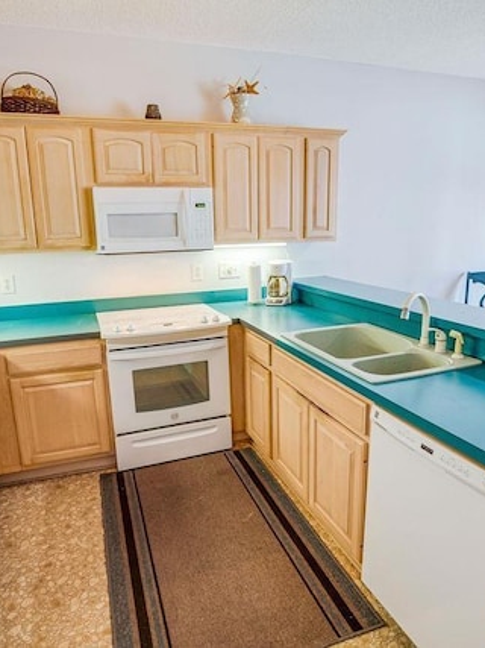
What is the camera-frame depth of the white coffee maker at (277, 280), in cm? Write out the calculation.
Edge pixels: (279, 259), (278, 305)
Actual size across the view ≈ 31.4 cm
Size in the image = √((279 − 278)² + (305 − 259)²) = 46 px
Focal length ≈ 440 px
Depth = focal length × actual size / size in the image = 440 × 31.4 / 46 = 300.3 cm
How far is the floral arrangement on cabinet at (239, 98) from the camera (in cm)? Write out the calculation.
Edge pixels: (242, 78), (242, 123)
Actual size across the view ≈ 28.7 cm
Size in the image = 123 − 78 = 45 px
Depth = focal length × actual size / size in the image = 440 × 28.7 / 45 = 280.6 cm
